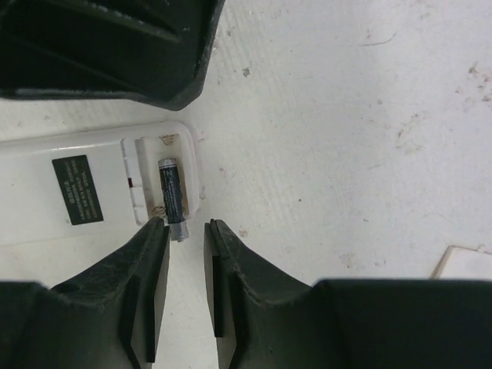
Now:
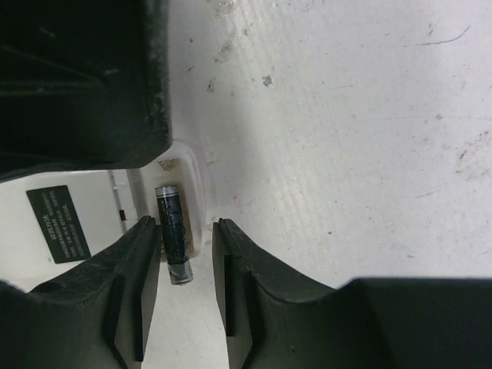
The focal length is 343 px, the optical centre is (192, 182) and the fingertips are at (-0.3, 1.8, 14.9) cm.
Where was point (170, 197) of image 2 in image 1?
[170, 167]
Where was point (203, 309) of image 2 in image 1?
[194, 272]
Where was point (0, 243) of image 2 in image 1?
[26, 207]
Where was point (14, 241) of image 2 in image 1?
[38, 205]
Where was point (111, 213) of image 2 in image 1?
[121, 180]
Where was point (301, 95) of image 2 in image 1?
[273, 84]
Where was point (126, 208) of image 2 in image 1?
[133, 176]
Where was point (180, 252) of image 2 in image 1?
[179, 213]
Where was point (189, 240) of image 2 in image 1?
[185, 205]
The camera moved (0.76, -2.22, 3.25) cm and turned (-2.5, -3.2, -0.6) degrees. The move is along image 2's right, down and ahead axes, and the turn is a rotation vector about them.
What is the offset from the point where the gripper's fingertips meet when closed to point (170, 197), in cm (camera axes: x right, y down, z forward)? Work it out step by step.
In image 1: (170, 167)
Lens distortion: small
With the camera's turn undone = (170, 167) rotated by (2.5, 3.2, 0.6) degrees = (189, 152)
Disparity in y = 152 - 197 = -45 px
Pixels from centre = 152 - 182 = -30 px
Depth = (focal length * move down - pixels from centre * move ahead) / disparity = (343 * (-2.22) - (-30) * 3.25) / (-45) = (-761.46 - (-97.5)) / (-45) = -663.96 / (-45) = 14.8 cm
Right of the camera = (x - centre x) * depth / focal length = (170 - 192) * 14.8 / 343 = -0.9 cm
Down from the camera = (y - centre y) * depth / focal length = (197 - 182) * 14.8 / 343 = 0.6 cm
Offset = (right, down, depth) - fingertips = (-0.9, 0.6, 14.8) - (-0.3, 1.8, 14.9) = (-0.6, -1.2, -0.1) cm
Is that point where the fingertips would close? maybe
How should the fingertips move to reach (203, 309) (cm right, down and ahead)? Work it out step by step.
In image 1: (194, 272)
Lens distortion: small
With the camera's turn undone = (194, 272) rotated by (2.5, 3.2, 0.6) degrees = (212, 256)
Disparity in y = 256 - 309 = -53 px
Pixels from centre = 256 - 182 = 74 px
Depth = (focal length * move down - pixels from centre * move ahead) / disparity = (343 * (-2.22) - 74 * 3.25) / (-53) = (-761.46 - 240.5) / (-53) = -1001.96 / (-53) = 18.9 cm
Right of the camera = (x - centre x) * depth / focal length = (203 - 192) * 18.9 / 343 = 0.6 cm
Down from the camera = (y - centre y) * depth / focal length = (309 - 182) * 18.9 / 343 = 7.0 cm
Offset = (right, down, depth) - fingertips = (0.6, 7.0, 18.9) - (-0.3, 1.8, 14.9) = (0.9, 5.2, 4.0) cm
Is that point where the fingertips would close? no
